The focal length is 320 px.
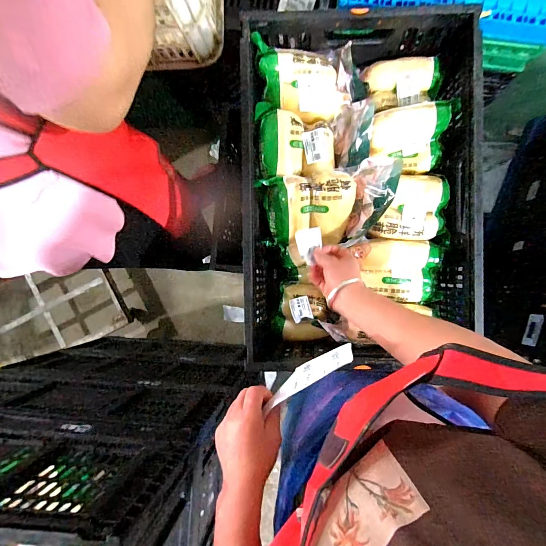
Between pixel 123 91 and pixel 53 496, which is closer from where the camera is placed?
pixel 123 91

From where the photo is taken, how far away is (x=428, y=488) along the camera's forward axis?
0.177 meters

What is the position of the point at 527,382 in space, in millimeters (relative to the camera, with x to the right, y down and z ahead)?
(178, 76, 202)

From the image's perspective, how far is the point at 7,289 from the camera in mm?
1495

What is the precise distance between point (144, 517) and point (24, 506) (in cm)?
14.3

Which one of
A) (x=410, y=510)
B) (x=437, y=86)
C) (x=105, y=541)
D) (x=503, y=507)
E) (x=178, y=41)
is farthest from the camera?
(x=178, y=41)

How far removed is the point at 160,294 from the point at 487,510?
135.5cm

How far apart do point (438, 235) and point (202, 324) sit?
1044mm

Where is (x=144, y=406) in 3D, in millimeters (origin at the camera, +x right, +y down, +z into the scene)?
(-250, 268, 653)

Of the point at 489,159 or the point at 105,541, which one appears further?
the point at 489,159

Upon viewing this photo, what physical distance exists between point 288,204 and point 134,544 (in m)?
0.502

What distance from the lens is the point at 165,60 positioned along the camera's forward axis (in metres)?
0.729

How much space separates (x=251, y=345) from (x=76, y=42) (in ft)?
1.383

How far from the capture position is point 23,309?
4.846 feet

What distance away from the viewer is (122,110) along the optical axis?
1.214ft

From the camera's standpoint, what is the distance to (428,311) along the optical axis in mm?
586

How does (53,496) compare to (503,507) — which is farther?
(53,496)

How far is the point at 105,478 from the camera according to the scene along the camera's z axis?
44.3cm

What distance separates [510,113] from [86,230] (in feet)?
4.927

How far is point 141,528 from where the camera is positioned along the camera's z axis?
0.364 metres

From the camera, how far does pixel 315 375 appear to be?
395 millimetres

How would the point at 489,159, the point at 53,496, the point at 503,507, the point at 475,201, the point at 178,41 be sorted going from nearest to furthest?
1. the point at 503,507
2. the point at 53,496
3. the point at 475,201
4. the point at 178,41
5. the point at 489,159

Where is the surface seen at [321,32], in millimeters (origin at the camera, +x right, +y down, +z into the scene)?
(92, -428, 584)
